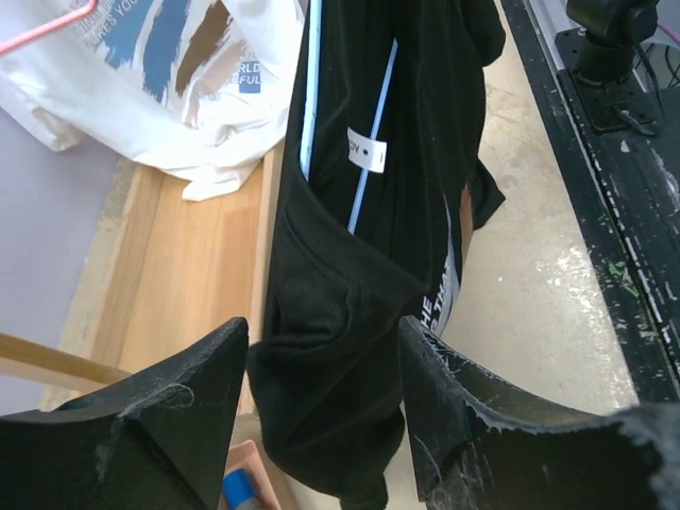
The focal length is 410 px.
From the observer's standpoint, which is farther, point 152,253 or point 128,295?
point 152,253

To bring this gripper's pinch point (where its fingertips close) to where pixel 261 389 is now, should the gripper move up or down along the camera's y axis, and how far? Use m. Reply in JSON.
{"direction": "down", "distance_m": 0.028}

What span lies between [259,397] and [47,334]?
562 millimetres

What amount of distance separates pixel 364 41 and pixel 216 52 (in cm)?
51.9

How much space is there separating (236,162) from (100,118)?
0.661 feet

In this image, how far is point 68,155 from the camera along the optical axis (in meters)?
0.65

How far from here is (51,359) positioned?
32.1cm

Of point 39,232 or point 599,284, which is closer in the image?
point 599,284

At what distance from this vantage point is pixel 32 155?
23.29 inches

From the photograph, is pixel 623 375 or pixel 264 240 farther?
pixel 264 240

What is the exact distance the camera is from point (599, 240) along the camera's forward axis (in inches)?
18.38

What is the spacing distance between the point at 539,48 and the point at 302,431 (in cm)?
65.8

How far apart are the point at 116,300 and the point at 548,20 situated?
0.76 metres

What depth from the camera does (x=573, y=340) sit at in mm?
416

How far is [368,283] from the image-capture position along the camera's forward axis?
15.0cm

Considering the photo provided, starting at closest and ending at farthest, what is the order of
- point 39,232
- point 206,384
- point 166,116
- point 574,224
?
point 206,384 < point 574,224 < point 39,232 < point 166,116

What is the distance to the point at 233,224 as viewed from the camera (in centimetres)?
59.7

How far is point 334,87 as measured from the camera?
0.17m

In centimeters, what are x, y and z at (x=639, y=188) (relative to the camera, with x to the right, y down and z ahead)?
(33.6, -8.0, 46.8)

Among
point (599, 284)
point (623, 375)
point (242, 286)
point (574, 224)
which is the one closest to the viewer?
point (623, 375)

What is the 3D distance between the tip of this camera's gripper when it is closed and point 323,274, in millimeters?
19

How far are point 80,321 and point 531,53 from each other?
2.554ft

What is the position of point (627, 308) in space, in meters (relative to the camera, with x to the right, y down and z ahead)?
(0.299, 0.053, 0.433)

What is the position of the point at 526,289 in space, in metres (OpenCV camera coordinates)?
(0.199, 0.034, 0.452)

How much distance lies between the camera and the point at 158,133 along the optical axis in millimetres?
638

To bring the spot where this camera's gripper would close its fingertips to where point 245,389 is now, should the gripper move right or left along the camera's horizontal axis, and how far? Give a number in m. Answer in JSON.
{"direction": "left", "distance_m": 0.093}

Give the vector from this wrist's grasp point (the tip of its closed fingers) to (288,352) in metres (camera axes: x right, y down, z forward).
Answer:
(-0.014, 0.011, 0.010)
